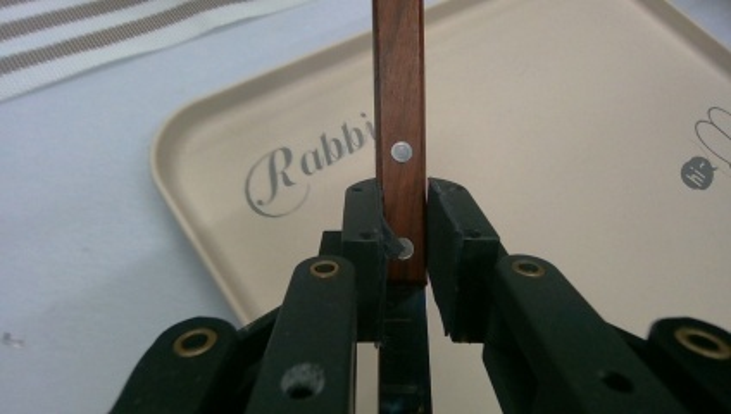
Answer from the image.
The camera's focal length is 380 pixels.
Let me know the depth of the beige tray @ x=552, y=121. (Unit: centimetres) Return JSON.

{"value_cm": 23.0}

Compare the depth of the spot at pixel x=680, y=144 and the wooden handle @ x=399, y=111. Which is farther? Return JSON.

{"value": "spot at pixel x=680, y=144"}

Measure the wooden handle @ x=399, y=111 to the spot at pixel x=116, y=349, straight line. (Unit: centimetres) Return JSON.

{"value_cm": 13.3}

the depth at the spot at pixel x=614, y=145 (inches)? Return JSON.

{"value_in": 9.1}

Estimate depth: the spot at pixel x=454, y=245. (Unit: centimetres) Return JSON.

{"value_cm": 7.9}

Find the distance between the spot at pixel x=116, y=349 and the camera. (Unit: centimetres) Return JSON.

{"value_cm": 13.7}

